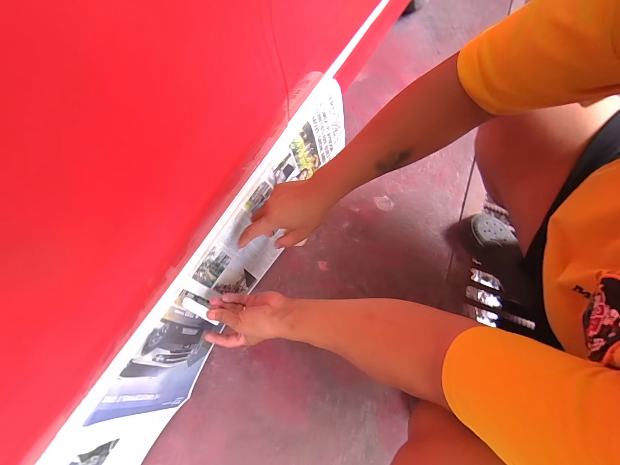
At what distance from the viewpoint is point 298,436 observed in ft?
1.82

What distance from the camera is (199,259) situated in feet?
1.51

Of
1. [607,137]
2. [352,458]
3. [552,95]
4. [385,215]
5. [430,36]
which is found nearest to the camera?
[552,95]

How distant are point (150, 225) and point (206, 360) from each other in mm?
345

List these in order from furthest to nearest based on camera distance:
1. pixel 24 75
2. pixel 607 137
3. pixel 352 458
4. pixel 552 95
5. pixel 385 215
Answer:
pixel 385 215, pixel 352 458, pixel 24 75, pixel 607 137, pixel 552 95

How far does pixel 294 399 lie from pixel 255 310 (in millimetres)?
301

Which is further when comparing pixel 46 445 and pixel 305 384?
pixel 305 384

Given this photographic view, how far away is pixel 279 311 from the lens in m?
0.41

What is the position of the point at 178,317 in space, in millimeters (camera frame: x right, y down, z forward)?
(-226, 146, 452)

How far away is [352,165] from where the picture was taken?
37.1cm

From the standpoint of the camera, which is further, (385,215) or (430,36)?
(430,36)

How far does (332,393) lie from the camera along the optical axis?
1.903 feet

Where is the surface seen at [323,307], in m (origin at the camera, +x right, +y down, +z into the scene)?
(0.020, 0.111, 0.386)

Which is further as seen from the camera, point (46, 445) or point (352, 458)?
point (352, 458)

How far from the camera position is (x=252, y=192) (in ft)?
1.67

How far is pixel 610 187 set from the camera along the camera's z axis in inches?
9.06

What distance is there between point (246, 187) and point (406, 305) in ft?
1.13

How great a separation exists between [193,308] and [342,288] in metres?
0.37

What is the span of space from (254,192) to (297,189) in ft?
0.42

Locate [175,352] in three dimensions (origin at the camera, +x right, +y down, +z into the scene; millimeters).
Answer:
(-246, 219, 481)

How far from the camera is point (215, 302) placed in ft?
1.48

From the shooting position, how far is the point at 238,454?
54.4 centimetres

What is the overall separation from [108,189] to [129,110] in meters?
0.18
